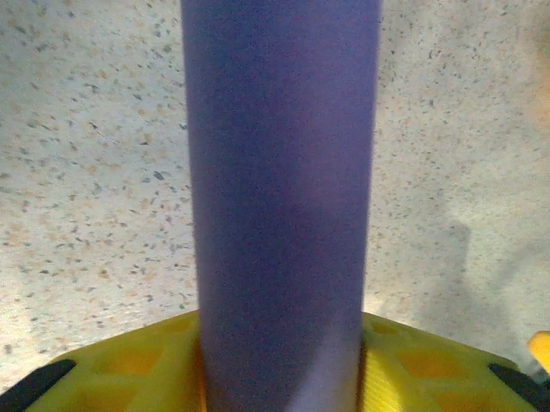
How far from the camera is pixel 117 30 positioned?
0.463 feet

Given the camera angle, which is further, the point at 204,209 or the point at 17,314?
the point at 17,314

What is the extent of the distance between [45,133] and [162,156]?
4.7cm

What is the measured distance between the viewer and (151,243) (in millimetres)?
162

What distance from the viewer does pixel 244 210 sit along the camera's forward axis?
61mm

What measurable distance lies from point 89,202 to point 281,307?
0.120 meters

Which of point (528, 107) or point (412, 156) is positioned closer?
point (412, 156)

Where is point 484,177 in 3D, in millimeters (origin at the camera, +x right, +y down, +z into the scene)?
(173, -23, 274)

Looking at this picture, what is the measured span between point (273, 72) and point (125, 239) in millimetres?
128

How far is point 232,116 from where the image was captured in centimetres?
5.8

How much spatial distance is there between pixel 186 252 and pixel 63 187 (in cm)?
6.2

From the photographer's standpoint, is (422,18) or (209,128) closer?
(209,128)

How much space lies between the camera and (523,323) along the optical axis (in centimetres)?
34.4

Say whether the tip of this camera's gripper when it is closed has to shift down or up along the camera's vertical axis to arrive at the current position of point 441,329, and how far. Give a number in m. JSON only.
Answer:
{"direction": "down", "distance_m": 0.070}

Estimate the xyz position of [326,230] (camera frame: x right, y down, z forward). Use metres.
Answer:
(0.010, 0.005, 0.063)

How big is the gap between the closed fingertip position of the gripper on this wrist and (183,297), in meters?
0.095

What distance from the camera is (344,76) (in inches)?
2.32

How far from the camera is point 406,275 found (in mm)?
250

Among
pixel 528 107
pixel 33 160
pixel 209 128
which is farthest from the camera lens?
pixel 528 107

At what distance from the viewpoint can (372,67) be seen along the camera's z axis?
2.49 inches

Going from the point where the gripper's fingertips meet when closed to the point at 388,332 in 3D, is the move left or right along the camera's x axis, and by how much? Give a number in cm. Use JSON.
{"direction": "right", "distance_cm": 2.4}

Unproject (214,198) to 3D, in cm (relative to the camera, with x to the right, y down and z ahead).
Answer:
(-1.1, -0.1, 6.3)

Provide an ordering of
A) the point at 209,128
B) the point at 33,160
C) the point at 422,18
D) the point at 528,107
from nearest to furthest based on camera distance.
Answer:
1. the point at 209,128
2. the point at 33,160
3. the point at 422,18
4. the point at 528,107

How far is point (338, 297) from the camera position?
6.7 cm

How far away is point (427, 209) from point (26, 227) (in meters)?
0.244

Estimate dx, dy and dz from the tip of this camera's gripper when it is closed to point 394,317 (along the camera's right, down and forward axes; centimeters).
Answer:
(8.8, 5.0, 15.7)
